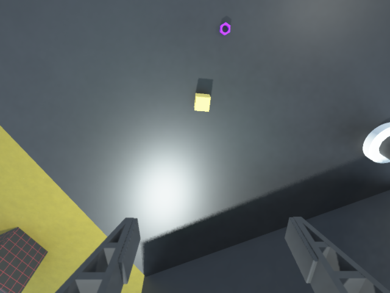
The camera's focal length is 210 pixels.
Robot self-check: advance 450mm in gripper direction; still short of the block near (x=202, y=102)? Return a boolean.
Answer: false
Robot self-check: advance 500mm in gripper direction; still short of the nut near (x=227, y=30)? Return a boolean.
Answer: false
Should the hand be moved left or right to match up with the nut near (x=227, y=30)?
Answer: right
